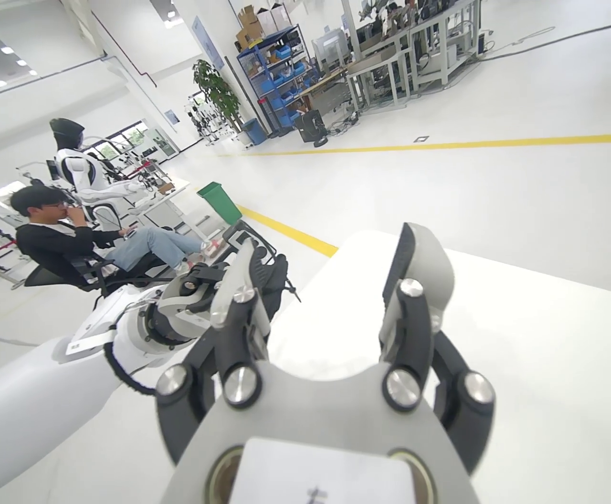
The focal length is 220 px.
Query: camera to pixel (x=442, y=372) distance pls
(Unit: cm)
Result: 7.3 centimetres
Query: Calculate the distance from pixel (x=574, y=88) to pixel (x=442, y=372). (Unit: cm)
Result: 312.2 centimetres
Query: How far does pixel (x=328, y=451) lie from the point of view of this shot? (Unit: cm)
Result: 4.4 centimetres
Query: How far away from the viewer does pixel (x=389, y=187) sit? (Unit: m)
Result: 1.900 metres
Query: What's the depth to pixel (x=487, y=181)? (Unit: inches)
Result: 58.4 inches
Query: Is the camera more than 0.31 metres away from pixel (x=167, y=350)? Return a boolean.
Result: false
